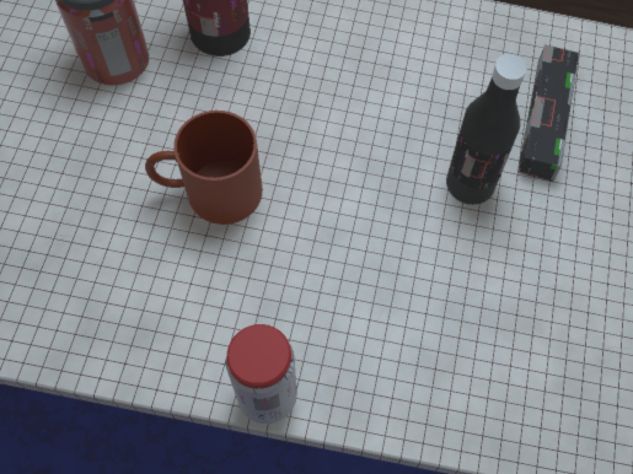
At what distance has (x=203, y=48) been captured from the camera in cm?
105.0

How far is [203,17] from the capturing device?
3.253 ft

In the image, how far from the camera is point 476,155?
871mm

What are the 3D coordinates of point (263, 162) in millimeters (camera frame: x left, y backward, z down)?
(62, -992, -88)

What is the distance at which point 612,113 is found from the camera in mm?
1024

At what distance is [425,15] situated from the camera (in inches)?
42.79

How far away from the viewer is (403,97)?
1.032m

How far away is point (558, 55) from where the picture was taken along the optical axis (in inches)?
39.98

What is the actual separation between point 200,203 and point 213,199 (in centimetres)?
2.4

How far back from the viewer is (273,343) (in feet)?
2.444

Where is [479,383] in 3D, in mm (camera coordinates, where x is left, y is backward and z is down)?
(-174, -879, 157)

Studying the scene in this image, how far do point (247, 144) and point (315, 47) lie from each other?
0.673 ft
